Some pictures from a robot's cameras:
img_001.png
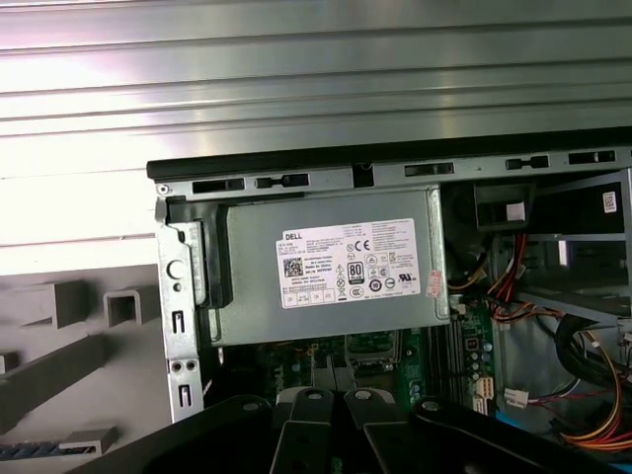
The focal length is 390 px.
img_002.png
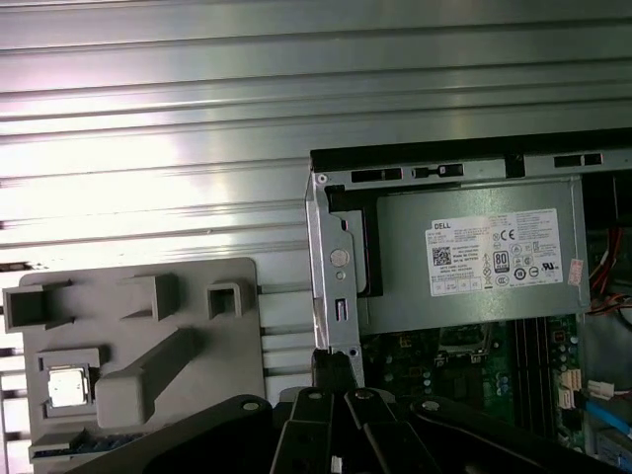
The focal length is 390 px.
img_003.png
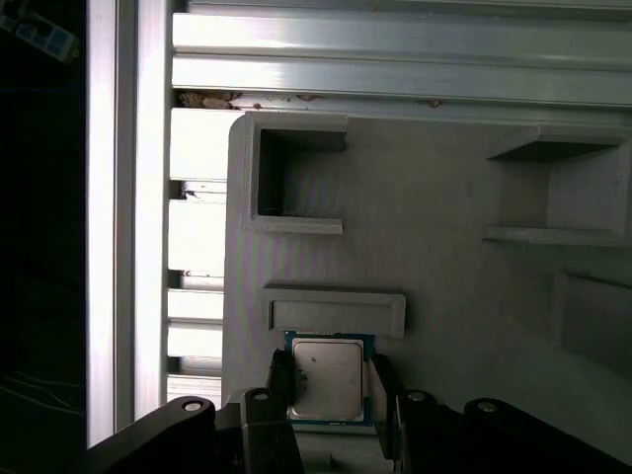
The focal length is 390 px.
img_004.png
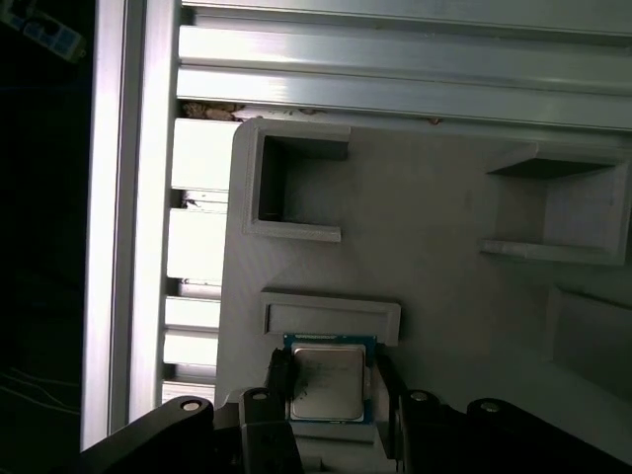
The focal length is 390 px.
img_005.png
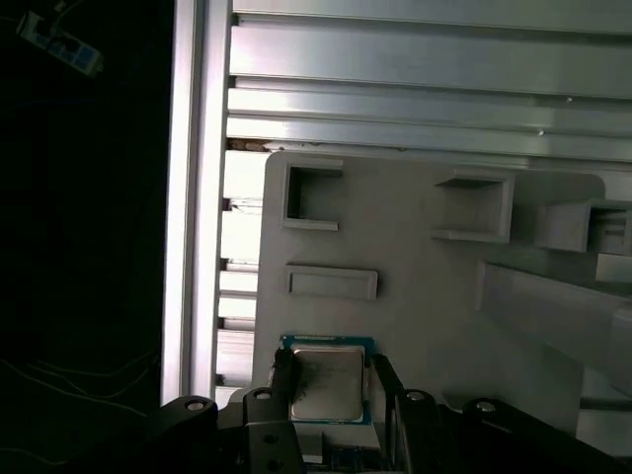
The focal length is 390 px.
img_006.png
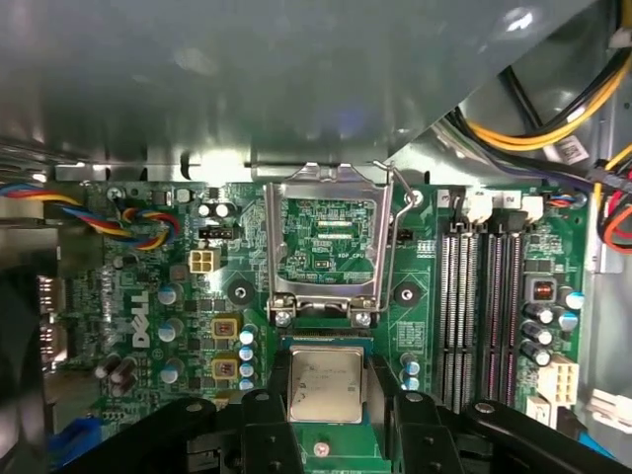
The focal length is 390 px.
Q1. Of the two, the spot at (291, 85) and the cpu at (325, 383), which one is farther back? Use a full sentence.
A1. Out of the spot at (291, 85) and the cpu at (325, 383), the one further from the camera is the cpu at (325, 383).

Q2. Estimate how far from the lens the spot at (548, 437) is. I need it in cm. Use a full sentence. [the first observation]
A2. The range from the camera to the spot at (548, 437) is 36.9 centimetres.

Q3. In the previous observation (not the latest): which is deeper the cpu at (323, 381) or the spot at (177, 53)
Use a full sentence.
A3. Between the spot at (177, 53) and the cpu at (323, 381), the one that lies farther from the camera is the spot at (177, 53).

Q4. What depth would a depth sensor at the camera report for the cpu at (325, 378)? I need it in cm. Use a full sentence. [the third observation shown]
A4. The distance from the camera to the cpu at (325, 378) is 16.1 centimetres.

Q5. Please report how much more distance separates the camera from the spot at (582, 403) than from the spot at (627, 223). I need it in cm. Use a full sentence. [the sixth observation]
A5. With the spot at (627, 223) set to zero depth, the spot at (582, 403) sits at 2.7 centimetres.

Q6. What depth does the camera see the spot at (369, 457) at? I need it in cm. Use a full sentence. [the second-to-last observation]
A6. In camera coordinates, the spot at (369, 457) has a depth of 25.1 centimetres.

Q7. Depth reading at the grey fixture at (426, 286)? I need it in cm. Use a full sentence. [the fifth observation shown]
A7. By my estimate, the grey fixture at (426, 286) is 25.2 centimetres from the camera.

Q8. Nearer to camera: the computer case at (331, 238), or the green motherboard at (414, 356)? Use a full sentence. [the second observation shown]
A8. When the computer case at (331, 238) and the green motherboard at (414, 356) are compared by distance to the camera, the closer is the computer case.

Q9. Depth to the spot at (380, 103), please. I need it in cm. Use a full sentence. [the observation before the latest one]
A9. The spot at (380, 103) appears at a camera distance of 25.3 centimetres.

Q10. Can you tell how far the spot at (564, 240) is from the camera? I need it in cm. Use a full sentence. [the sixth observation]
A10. Looking through the camera, the spot at (564, 240) is about 17.4 centimetres away.

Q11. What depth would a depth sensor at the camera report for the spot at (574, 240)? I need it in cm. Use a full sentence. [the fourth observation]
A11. The camera's distance to the spot at (574, 240) comes out to 14.5 centimetres.

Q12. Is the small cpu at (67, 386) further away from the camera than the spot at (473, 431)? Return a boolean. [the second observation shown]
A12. True

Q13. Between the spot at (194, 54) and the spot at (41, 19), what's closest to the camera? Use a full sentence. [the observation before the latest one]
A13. For the spot at (194, 54) versus the spot at (41, 19), closer to the camera is the spot at (194, 54).

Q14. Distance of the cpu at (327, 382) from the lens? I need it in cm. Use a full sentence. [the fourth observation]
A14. The camera is separated from the cpu at (327, 382) by 15.6 centimetres.

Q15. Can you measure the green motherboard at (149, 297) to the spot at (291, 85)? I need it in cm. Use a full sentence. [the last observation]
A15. A string stretched from the green motherboard at (149, 297) to the spot at (291, 85) would measure 14.2 centimetres.

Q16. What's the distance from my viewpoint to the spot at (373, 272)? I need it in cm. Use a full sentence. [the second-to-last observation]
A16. Along the camera's viewing axis, the spot at (373, 272) is 24.1 centimetres out.

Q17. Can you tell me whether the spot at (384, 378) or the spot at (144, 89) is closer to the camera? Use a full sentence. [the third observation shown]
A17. Of the spot at (384, 378) and the spot at (144, 89), the shallower in depth is the spot at (384, 378).

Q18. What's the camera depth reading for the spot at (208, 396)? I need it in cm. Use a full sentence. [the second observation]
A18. The z-distance from the camera to the spot at (208, 396) is 36.6 centimetres.

